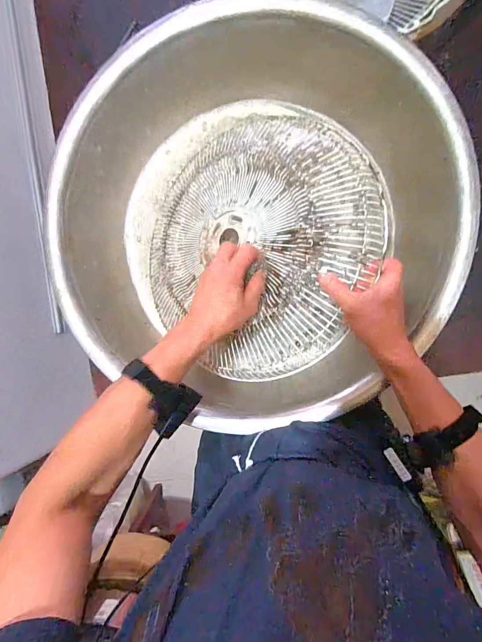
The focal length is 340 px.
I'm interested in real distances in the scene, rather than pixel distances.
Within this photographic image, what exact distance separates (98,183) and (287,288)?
1.400 ft

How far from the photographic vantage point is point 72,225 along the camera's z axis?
565mm

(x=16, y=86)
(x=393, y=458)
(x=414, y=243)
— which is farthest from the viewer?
(x=16, y=86)

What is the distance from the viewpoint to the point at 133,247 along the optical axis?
2.162 feet

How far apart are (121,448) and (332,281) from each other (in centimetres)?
32.1

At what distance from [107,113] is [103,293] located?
326 millimetres

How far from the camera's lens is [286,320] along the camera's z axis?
1.548 ft

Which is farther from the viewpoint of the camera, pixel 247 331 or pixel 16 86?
pixel 16 86

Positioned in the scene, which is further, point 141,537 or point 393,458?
point 141,537

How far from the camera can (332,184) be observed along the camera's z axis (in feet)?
1.479

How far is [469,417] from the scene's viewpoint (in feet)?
1.194

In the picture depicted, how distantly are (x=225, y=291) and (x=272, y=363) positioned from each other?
0.141m

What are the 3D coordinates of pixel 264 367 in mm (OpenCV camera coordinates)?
(36, 71, 511)

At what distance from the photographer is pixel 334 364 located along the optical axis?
24.01 inches

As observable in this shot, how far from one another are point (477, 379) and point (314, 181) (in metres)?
1.234

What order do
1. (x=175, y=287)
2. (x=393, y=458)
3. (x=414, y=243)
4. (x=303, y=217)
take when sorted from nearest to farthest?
(x=393, y=458), (x=303, y=217), (x=414, y=243), (x=175, y=287)

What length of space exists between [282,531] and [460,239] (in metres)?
0.433

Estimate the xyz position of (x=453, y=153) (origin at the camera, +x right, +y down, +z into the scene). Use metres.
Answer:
(0.280, -0.222, 0.437)

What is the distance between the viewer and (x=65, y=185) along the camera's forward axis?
538 mm

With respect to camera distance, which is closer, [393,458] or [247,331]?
[393,458]

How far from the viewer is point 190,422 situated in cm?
50.3

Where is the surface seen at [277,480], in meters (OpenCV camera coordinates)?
(0.046, 0.197, 0.415)

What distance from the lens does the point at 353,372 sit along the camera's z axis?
59.7 centimetres
